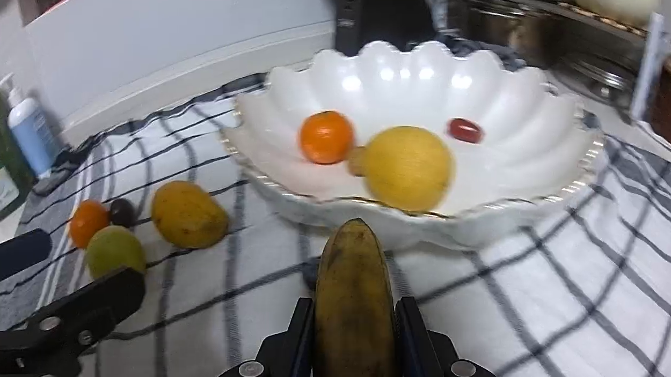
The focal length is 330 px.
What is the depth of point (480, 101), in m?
0.312
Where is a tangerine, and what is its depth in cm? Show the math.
Position in the image: (325, 132)
Endpoints: (299, 137), (353, 137)
Apparent size = 353 - 299 = 54 px
True size: about 4.4 cm
Distance = focal length * true size / apparent size = 330 * 4.4 / 54 = 26.9 cm
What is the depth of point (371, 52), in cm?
33.5
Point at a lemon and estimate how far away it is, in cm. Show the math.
Position in the image: (408, 167)
Endpoints: (365, 151), (450, 183)
Apparent size = sqrt((450 - 365)^2 + (183 - 151)^2) = 91 px
True size: about 5.8 cm
Distance = focal length * true size / apparent size = 330 * 5.8 / 91 = 21.0 cm
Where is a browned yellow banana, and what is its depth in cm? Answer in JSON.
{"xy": [355, 367], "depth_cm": 9.3}
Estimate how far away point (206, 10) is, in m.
0.408
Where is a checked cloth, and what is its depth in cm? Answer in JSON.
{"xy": [635, 297], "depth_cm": 16.3}
